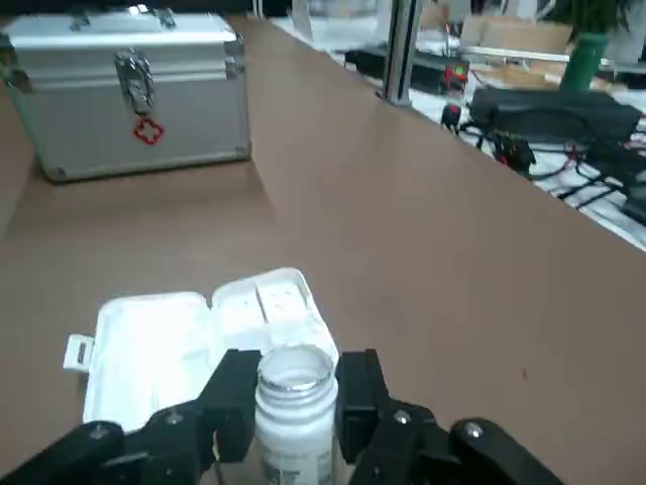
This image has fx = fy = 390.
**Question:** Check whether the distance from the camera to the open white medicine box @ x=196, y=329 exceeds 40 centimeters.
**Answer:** no

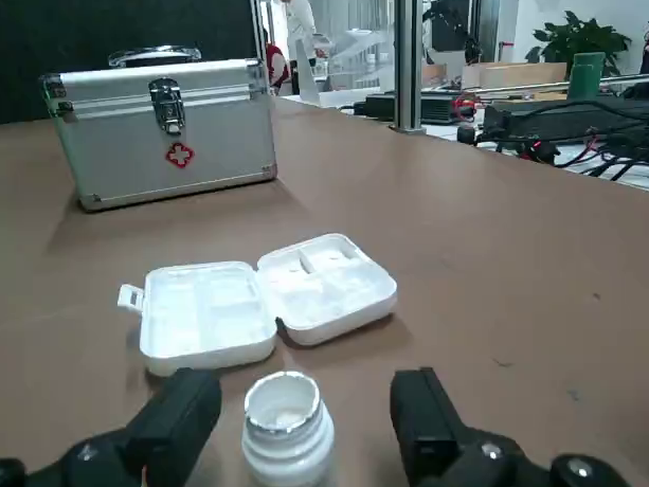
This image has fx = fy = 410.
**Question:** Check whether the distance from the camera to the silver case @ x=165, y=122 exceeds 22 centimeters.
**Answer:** yes

